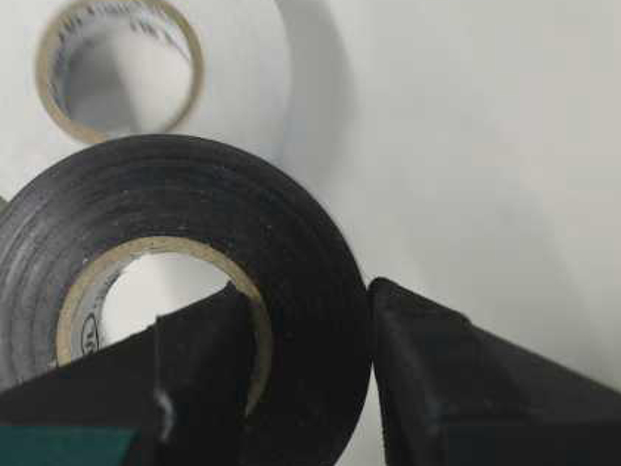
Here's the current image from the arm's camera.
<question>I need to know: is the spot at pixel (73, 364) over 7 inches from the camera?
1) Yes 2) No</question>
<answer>2</answer>
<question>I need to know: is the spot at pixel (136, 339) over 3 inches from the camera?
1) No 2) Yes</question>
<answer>2</answer>
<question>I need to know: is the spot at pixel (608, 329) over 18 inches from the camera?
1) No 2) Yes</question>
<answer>1</answer>
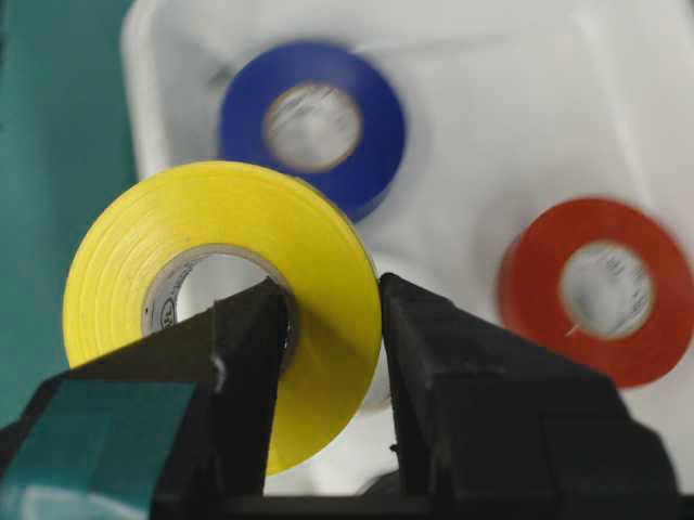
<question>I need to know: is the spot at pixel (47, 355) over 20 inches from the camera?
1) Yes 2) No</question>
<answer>2</answer>
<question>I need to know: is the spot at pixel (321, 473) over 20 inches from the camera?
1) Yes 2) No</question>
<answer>2</answer>
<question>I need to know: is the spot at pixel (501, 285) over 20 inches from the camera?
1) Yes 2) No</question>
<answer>2</answer>
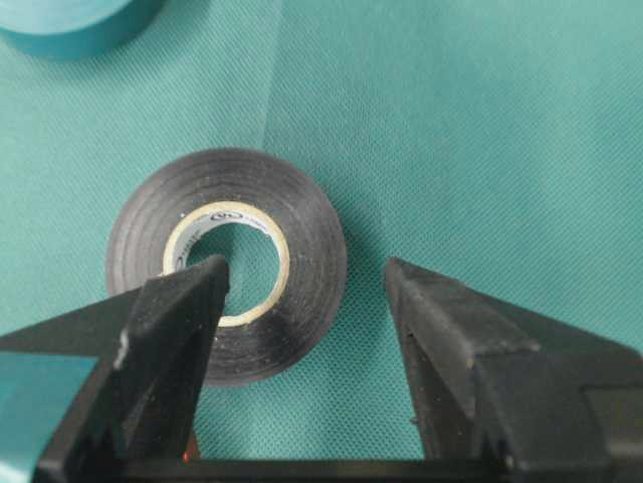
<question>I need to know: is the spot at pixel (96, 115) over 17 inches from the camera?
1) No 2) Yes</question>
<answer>1</answer>
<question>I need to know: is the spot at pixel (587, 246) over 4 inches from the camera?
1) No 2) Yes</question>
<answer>2</answer>
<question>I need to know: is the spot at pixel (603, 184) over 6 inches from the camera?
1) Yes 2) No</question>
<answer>1</answer>
